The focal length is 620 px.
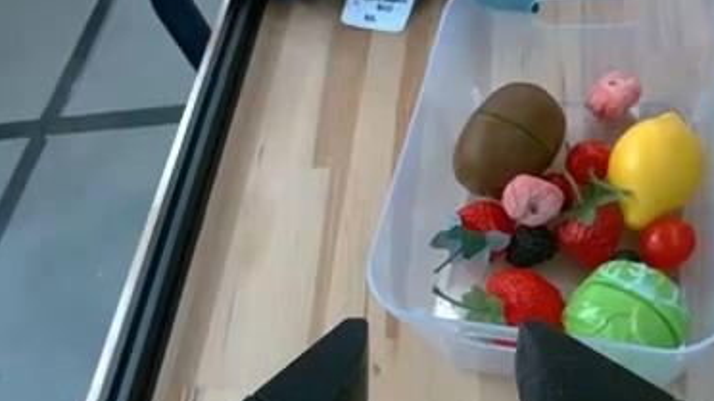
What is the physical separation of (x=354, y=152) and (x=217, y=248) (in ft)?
0.343

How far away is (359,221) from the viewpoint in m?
0.369

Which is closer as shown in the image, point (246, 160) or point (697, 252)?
point (697, 252)

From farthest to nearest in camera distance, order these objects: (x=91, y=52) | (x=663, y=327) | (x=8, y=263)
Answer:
(x=91, y=52) → (x=8, y=263) → (x=663, y=327)

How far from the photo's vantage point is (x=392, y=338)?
1.055 feet

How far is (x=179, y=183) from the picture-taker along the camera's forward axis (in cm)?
41.5

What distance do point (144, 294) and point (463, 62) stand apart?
0.793ft

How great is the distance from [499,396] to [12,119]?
2248 mm

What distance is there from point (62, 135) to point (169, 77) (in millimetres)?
384

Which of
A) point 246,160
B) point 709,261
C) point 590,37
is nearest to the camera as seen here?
point 709,261

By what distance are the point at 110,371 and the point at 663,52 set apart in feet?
1.213

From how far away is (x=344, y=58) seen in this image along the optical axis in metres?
0.454

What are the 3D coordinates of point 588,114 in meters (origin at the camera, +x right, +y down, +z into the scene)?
(0.135, -0.050, 0.357)

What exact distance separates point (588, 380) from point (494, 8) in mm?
379

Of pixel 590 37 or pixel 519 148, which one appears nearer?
pixel 519 148

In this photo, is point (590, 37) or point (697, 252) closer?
point (697, 252)

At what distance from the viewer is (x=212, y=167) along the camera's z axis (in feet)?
1.401

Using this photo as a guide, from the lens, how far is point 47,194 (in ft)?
6.166

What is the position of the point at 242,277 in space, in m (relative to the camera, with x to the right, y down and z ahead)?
(-0.067, 0.046, 0.374)

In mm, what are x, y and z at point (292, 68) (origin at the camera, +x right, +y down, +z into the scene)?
(-46, -96, 466)

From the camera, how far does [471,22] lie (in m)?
0.407

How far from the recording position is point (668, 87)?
351 mm

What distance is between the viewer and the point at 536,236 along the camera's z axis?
30.3 centimetres
